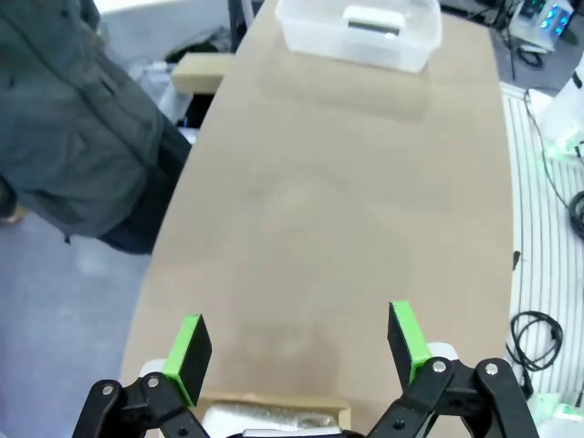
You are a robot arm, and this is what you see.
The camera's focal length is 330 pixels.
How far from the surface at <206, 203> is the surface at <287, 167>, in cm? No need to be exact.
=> 15 cm
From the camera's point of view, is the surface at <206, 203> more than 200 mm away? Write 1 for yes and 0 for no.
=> 1
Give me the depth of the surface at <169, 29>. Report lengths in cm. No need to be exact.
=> 204 cm
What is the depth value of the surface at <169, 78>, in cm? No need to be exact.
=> 168 cm
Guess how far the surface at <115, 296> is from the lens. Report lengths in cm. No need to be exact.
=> 145 cm
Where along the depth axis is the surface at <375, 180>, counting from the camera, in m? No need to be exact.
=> 0.54 m
